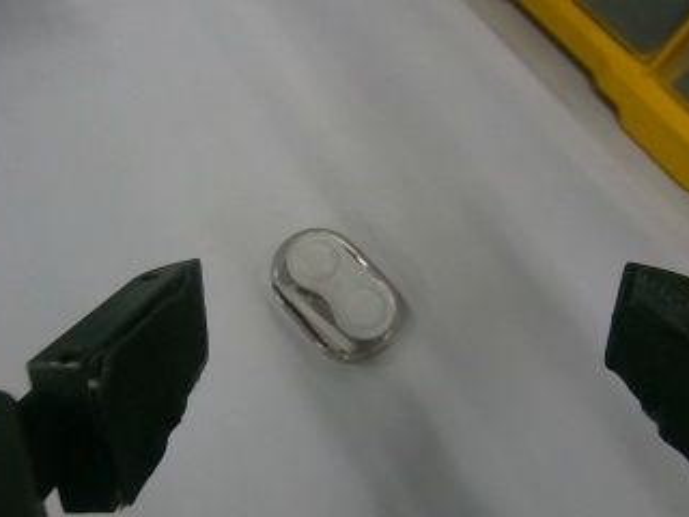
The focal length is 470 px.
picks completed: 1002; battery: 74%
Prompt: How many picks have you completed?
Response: I have completed 1002 picks.

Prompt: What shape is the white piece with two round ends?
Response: Like a figure eight

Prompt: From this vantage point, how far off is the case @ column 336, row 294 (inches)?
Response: 8.0 inches.

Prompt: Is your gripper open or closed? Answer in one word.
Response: Open

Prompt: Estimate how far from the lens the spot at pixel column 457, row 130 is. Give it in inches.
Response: 10.1 inches.

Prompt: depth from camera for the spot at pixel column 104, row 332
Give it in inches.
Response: 2.6 inches.

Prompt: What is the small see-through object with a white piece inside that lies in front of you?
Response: It looks like a small clear case, perhaps for contact lenses.

